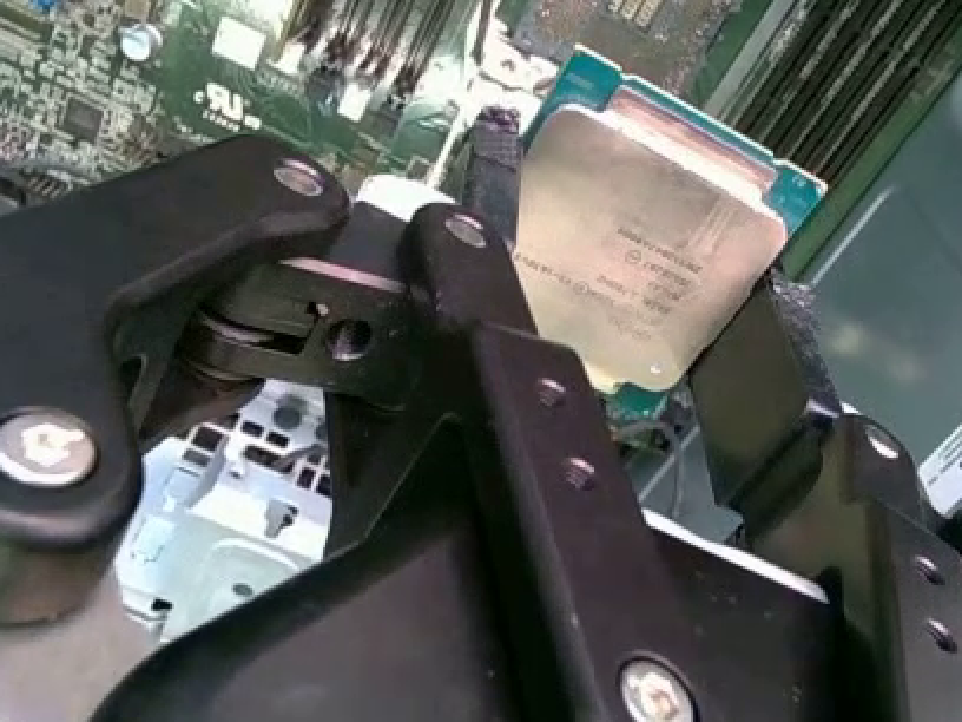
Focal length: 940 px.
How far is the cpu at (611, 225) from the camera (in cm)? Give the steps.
Actual span ≈ 4.1 cm
Opposite edges: (520, 171), (741, 302)
Span in the image = √((741 − 520)² + (302 − 171)²) = 257 px
Depth = focal length × actual span ÷ span in the image = 940 × 4.1 ÷ 257 = 15.0 cm
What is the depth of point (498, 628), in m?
0.069
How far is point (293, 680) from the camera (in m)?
0.058
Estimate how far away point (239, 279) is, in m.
0.096
